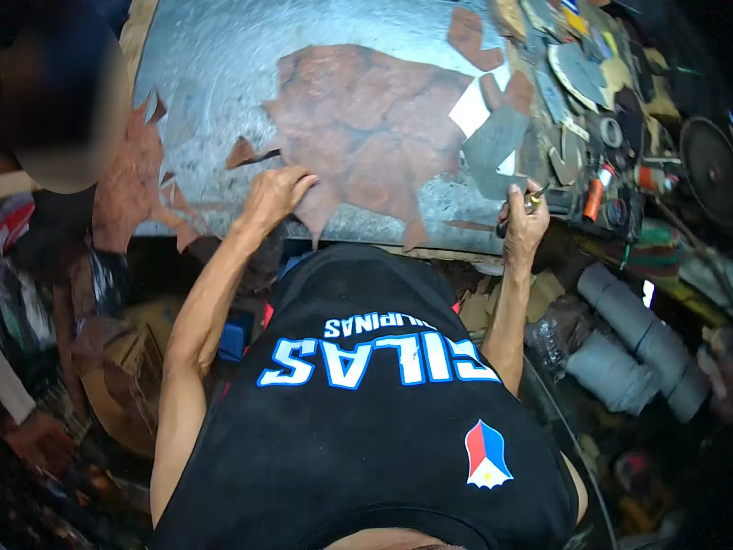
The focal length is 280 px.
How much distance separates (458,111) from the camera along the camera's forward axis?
16.97 inches

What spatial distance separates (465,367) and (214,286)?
0.316 m

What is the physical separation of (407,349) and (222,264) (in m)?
0.259

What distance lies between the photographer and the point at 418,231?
0.483 m

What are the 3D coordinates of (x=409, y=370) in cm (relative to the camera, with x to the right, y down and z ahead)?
(4.1, 8.5, 24.3)

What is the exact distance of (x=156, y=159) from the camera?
1.225ft

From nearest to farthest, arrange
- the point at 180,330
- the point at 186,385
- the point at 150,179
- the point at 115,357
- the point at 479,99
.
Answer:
the point at 186,385
the point at 180,330
the point at 150,179
the point at 479,99
the point at 115,357

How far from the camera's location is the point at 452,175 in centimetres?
46.4

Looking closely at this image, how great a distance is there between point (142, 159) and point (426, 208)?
1.746 ft

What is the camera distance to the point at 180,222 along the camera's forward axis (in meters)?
0.415

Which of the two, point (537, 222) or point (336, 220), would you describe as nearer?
point (537, 222)

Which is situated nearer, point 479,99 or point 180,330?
point 180,330

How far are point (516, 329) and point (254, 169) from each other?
0.492m

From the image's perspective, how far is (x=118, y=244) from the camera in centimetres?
39.5

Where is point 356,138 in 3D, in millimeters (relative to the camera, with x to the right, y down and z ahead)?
(-12, -222, 424)

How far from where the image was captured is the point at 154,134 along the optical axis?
356 mm

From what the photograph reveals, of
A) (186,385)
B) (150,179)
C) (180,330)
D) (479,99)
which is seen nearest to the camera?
(186,385)

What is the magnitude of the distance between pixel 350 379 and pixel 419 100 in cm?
44.6

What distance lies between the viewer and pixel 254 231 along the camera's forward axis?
36.3cm

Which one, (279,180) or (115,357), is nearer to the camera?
(279,180)

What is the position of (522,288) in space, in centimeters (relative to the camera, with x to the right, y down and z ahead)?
(23.5, 1.9, 37.5)

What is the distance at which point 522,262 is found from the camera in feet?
1.205

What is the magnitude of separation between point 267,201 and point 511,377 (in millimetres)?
456
